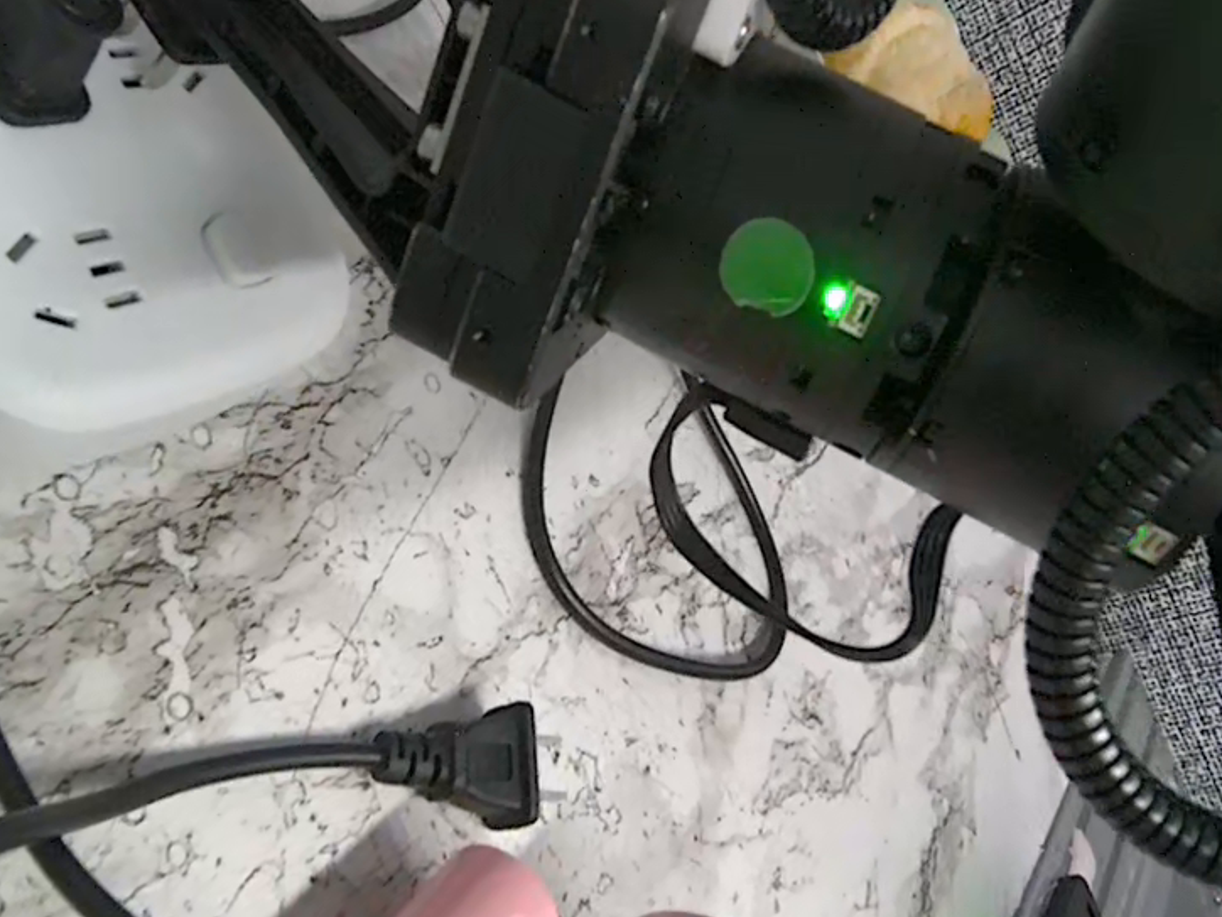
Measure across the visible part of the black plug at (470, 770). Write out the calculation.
Actual size ≈ 3.7 cm
Edge pixels: (384, 781), (536, 762)
Size in the image = √((536 - 384)² + (781 - 762)²) = 153 px
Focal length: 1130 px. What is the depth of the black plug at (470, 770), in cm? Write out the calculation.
Distance from the camera = focal length × actual size / size in the image = 1130 × 3.7 / 153 = 27.3 cm
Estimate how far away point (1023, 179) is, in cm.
16.6
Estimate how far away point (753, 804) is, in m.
0.360
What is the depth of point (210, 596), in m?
0.240
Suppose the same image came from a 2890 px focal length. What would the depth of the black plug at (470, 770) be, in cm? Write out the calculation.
Distance from the camera = focal length × actual size / size in the image = 2890 × 3.7 / 153 = 69.9 cm
